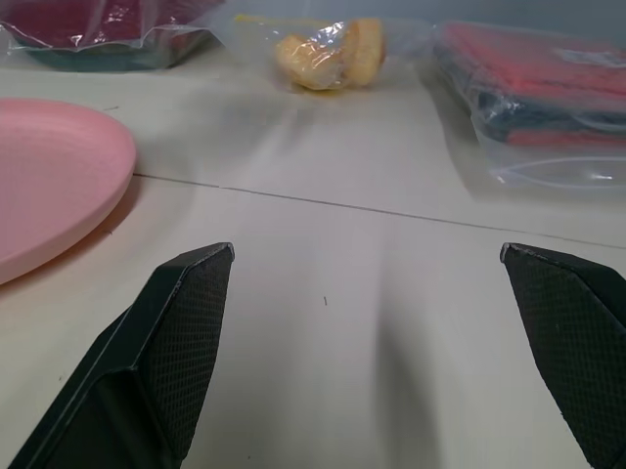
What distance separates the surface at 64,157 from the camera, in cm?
25.3 centimetres
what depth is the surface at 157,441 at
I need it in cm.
6.2 centimetres
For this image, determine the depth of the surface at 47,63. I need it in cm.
40.1 centimetres
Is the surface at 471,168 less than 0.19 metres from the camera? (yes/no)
no
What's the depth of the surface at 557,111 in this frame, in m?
0.253 metres
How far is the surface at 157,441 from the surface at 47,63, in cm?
47.2 centimetres
